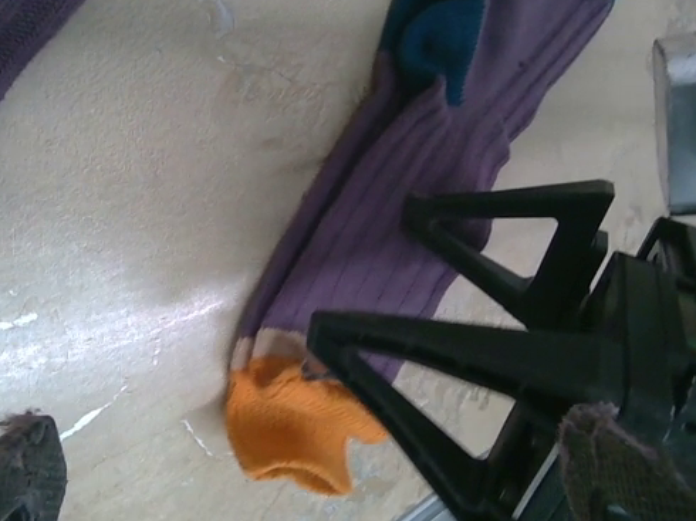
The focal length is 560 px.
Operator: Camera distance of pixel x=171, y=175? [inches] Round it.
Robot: Its depth is about 6 inches.
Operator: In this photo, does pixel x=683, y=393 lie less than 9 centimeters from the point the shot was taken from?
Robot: No.
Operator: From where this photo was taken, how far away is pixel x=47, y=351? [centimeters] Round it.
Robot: I'd estimate 15 centimeters.
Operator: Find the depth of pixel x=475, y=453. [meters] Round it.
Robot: I'd say 0.36 meters.
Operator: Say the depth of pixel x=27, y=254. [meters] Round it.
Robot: Maybe 0.14 meters.
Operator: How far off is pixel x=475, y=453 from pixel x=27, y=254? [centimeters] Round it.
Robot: The distance is about 30 centimeters.
